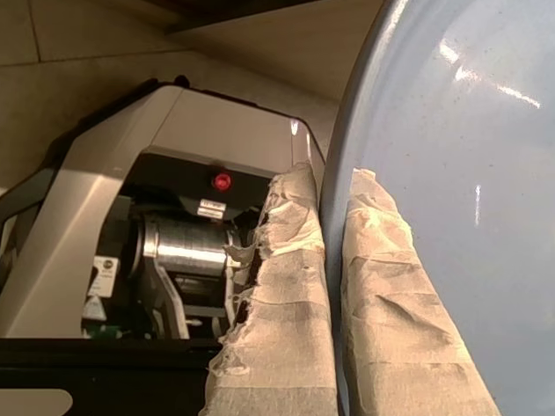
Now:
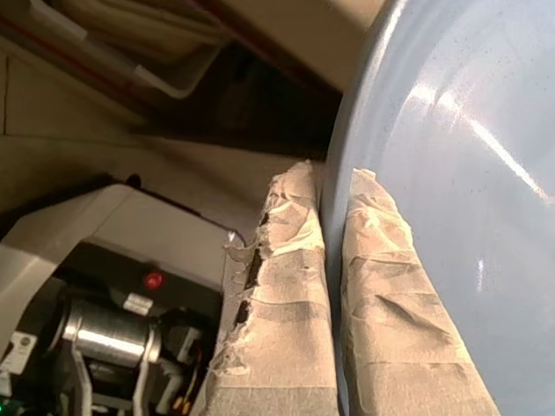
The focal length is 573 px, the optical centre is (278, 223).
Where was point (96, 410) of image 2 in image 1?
[190, 323]
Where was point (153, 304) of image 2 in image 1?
[226, 207]
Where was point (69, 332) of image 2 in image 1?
[149, 250]
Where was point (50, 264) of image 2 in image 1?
[115, 181]
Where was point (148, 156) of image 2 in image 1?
[191, 57]
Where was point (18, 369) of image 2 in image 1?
[107, 293]
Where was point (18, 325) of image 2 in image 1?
[98, 249]
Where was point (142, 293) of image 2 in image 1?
[212, 198]
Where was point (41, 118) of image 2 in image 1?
[73, 37]
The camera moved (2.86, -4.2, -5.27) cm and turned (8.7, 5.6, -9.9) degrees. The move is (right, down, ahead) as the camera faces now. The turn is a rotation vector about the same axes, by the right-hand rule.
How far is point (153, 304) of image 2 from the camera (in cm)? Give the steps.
In image 1: (226, 207)
Lens distortion: small
Corrected for the turn = (226, 207) rotated by (-8.7, -5.6, 9.9) degrees = (165, 281)
Disparity in y = 281 - 304 = -23 px
Pixels from centre = 281 - 223 = 58 px
Depth = (focal length * move down - pixels from centre * move ahead) / disparity = (573 * (-4.2) - 58 * (-5.27)) / (-23) = (-2406.6 - (-305.66)) / (-23) = -2100.94 / (-23) = 91.3 cm
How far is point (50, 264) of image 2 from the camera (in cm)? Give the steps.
In image 1: (115, 181)
Lens distortion: small
Corrected for the turn = (115, 181) rotated by (-8.7, -5.6, 9.9) degrees = (56, 235)
Disparity in y = 235 - 264 = -29 px
Pixels from centre = 235 - 223 = 12 px
Depth = (focal length * move down - pixels from centre * move ahead) / disparity = (573 * (-4.2) - 12 * (-5.27)) / (-29) = (-2406.6 - (-63.24)) / (-29) = -2343.36 / (-29) = 80.8 cm
